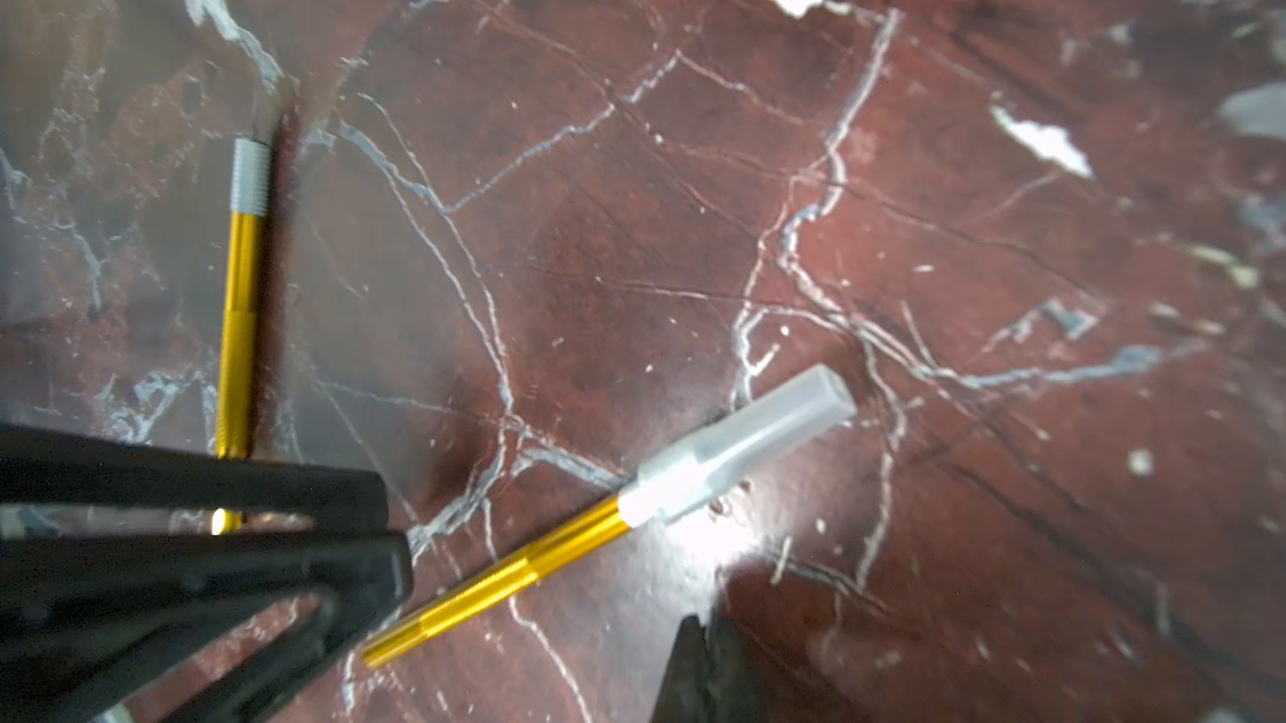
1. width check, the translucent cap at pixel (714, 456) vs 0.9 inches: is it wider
No.
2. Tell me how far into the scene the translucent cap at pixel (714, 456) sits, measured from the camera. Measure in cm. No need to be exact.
About 9 centimeters.
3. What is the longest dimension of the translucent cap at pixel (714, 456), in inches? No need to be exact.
About 2 inches.
